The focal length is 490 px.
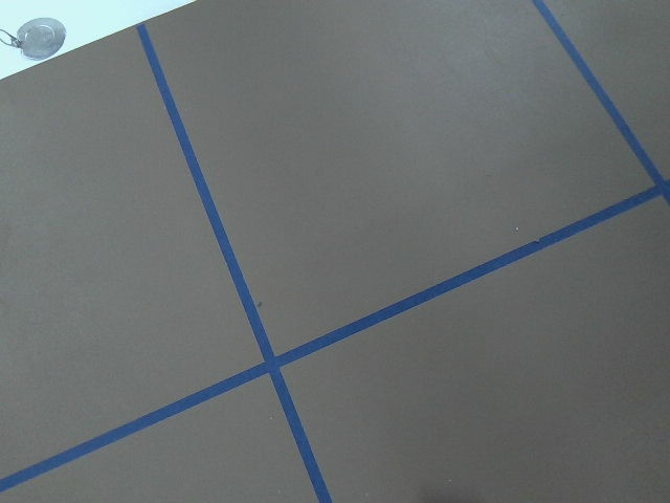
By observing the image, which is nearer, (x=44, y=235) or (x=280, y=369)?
(x=280, y=369)

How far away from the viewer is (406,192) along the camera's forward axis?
1.544 ft

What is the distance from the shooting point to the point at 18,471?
0.422 metres

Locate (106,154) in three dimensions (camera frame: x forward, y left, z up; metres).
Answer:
(0.496, 0.234, 0.101)

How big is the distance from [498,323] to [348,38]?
0.330 m

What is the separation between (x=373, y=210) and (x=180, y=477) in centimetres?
29.3

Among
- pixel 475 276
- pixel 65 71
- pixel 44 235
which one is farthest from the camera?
pixel 65 71

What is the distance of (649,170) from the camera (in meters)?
0.464

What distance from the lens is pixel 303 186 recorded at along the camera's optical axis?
47.7 centimetres

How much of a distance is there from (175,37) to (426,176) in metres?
0.312

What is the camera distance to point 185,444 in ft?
1.384

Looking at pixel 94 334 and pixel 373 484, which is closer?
pixel 373 484

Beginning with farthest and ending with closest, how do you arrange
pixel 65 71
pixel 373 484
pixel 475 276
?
1. pixel 65 71
2. pixel 475 276
3. pixel 373 484

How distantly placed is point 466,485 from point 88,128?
498mm

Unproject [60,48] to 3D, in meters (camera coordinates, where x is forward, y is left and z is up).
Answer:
(0.608, 0.346, 0.258)

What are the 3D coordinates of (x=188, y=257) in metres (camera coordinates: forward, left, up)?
(0.464, 0.140, -0.003)

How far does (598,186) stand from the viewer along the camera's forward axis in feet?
1.518

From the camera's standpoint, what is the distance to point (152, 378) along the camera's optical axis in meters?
0.437

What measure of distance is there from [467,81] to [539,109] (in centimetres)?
7.7

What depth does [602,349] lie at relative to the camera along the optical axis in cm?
42.5

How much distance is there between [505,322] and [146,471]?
1.114 ft

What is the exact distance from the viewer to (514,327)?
0.433 meters

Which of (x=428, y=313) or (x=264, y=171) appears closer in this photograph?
(x=428, y=313)
